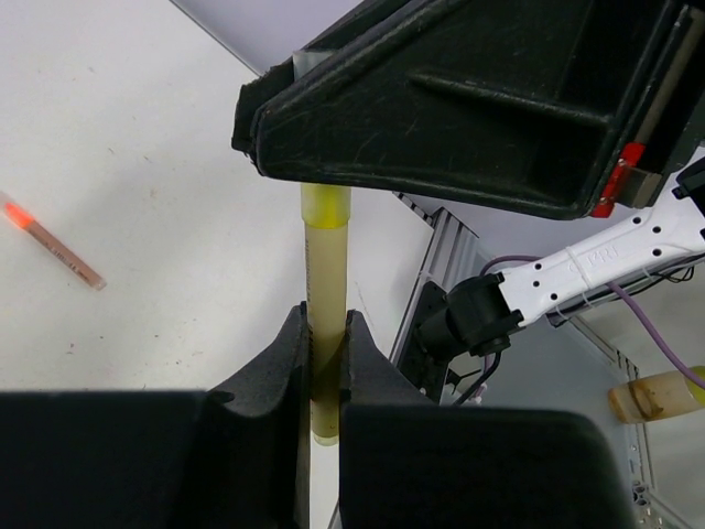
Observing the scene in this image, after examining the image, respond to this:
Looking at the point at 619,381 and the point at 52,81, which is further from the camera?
the point at 619,381

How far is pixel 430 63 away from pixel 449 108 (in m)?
0.011

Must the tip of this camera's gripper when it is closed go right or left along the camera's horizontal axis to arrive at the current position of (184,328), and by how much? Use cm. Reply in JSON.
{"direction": "left", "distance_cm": 15.6}

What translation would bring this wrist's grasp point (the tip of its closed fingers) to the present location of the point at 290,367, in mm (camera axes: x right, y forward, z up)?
(-7, -55, -4)

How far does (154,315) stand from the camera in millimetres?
408

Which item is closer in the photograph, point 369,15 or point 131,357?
point 369,15

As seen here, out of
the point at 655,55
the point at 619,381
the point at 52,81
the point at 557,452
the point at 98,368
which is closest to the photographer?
the point at 557,452

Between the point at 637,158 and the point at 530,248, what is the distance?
72.7cm

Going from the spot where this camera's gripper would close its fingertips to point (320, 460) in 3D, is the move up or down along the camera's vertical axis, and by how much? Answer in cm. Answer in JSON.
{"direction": "down", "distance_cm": 17.8}

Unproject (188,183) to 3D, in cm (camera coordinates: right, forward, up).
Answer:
(-18.9, 50.1, 9.8)

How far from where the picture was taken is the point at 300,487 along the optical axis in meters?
0.101

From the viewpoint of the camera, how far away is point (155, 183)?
1.563ft

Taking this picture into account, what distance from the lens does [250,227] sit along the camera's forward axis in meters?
0.523

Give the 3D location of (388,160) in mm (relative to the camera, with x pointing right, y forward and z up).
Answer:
(8, 93, 23)

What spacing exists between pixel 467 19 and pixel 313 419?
0.366 ft

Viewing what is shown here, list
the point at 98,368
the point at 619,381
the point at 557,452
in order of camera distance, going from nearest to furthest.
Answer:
the point at 557,452
the point at 98,368
the point at 619,381

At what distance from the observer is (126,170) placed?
1.517 feet

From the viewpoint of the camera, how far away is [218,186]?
524mm

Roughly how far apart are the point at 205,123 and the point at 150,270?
232 mm

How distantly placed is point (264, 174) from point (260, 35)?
2.335 feet

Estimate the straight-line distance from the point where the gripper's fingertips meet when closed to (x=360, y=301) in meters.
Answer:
0.421

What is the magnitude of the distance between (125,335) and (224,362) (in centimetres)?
9.3

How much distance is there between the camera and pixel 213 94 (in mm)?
594

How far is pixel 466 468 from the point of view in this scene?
32mm

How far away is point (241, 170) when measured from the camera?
0.558 m

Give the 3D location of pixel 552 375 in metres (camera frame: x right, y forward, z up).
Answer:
(0.349, 0.743, -0.187)

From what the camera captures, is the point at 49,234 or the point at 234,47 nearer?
the point at 49,234
